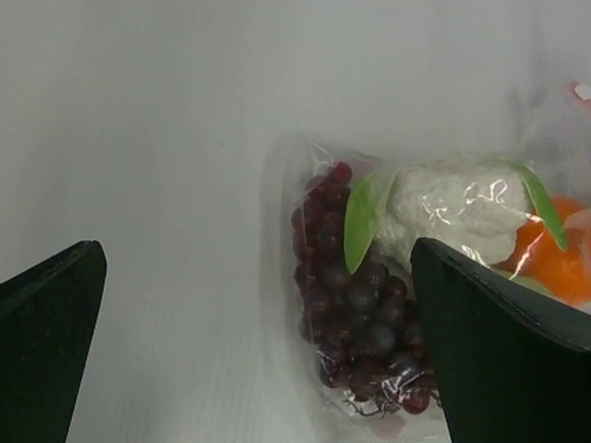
<question>What is the distance between the camera and point (535, 133)?</question>
<answer>Roughly 50.6 centimetres</answer>
<question>What is the distance between the camera and point (437, 104)?</question>
<answer>Roughly 48.1 centimetres</answer>
<question>What is the distance between the camera and point (229, 272)?</question>
<answer>Roughly 39.3 centimetres</answer>
<question>What is the distance between the camera and point (506, 296)?</question>
<answer>Roughly 11.1 centimetres</answer>
<question>What is the distance between the camera and point (137, 50)?</question>
<answer>Roughly 40.9 centimetres</answer>
<question>What is the distance between the camera and point (515, 362)?</question>
<answer>Roughly 9.4 centimetres</answer>
